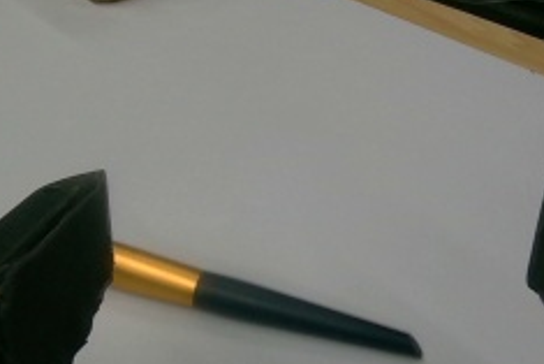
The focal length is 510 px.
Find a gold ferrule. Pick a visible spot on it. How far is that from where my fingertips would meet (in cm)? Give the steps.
Where the fingertips would meet: at (309, 205), depth ≈ 11.2 cm
Gold ferrule: at (156, 277), depth ≈ 22.0 cm
Ahead = object depth − fingertip depth = 22.0 − 11.2 = 10.8 cm
Right of the fingertips ≈ -5.8 cm
Down from the fingertips ≈ 3.8 cm
Distance = √(ahead² + right² + down²) = √(10.8² + (-5.8)² + 3.8²) = 12.8 cm
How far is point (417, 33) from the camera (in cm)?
41.4
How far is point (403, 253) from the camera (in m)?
0.250
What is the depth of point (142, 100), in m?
0.338
